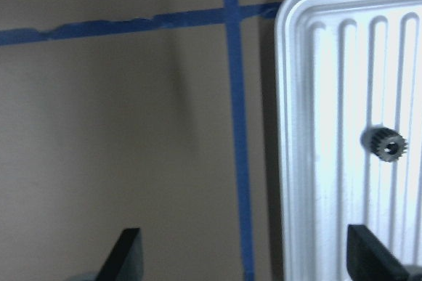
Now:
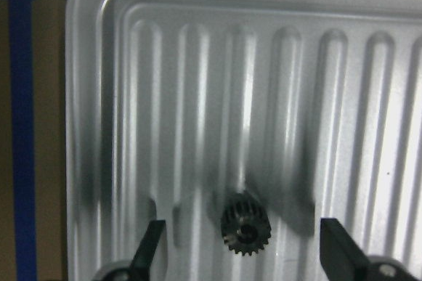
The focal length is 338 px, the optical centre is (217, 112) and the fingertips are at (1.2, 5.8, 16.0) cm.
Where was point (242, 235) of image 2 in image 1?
[388, 150]
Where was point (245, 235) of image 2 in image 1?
[390, 149]
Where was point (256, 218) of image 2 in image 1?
[397, 138]
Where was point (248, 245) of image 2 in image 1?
[392, 155]
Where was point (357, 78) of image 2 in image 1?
out of view
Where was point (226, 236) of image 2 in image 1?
[378, 151]
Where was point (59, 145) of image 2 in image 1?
[262, 114]
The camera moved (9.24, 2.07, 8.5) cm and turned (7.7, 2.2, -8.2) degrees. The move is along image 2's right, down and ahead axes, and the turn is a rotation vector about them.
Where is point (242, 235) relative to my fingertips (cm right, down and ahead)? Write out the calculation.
Same point in image 1: (388, 150)
Lens distortion: small
Corrected for the turn = (388, 150) rotated by (-7.7, -2.2, 8.2) degrees = (366, 219)
Parallax in x = 366 - 242 = 124 px
Pixels from centre = 366 - 217 = 149 px
Depth = (focal length * move right - pixels from centre * move ahead) / parallax = (338 * 9.24 - 149 * 8.5) / 124 = (3123.12 - 1266.5) / 124 = 1856.62 / 124 = 15.0 cm
Right of the camera = (x - centre x) * depth / focal length = (242 - 217) * 15.0 / 338 = 1.1 cm
Down from the camera = (y - centre y) * depth / focal length = (235 - 112) * 15.0 / 338 = 5.5 cm
Offset = (right, down, depth) - fingertips = (1.1, 5.5, 15.0) - (1.2, 5.8, 16.0) = (-0.1, -0.3, -1.0) cm
Between the fingers? yes
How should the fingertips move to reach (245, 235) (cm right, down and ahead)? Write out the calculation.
Same point in image 1: (390, 149)
Lens distortion: small
Corrected for the turn = (390, 149) rotated by (-7.7, -2.2, 8.2) degrees = (368, 219)
Parallax in x = 368 - 245 = 123 px
Pixels from centre = 368 - 217 = 151 px
Depth = (focal length * move right - pixels from centre * move ahead) / parallax = (338 * 9.24 - 151 * 8.5) / 123 = (3123.12 - 1283.5) / 123 = 1839.62 / 123 = 15.0 cm
Right of the camera = (x - centre x) * depth / focal length = (245 - 217) * 15.0 / 338 = 1.2 cm
Down from the camera = (y - centre y) * depth / focal length = (235 - 112) * 15.0 / 338 = 5.5 cm
Offset = (right, down, depth) - fingertips = (1.2, 5.5, 15.0) - (1.2, 5.8, 16.0) = (0.0, -0.3, -1.0) cm
Between the fingers? yes
